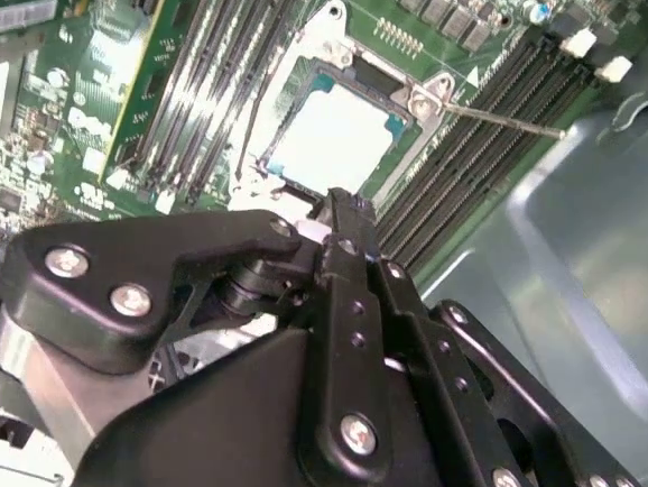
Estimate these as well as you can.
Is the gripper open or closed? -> Mostly closed
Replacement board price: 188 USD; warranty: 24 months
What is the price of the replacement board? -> The replacement board costs 188 USD.
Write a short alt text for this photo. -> A black robotic gripper reaches over a green circuit board with a processor and long slots.
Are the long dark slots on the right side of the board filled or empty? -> The long dark slots on the right look empty.
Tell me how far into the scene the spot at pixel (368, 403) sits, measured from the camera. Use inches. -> I'd estimate 2.7 in.
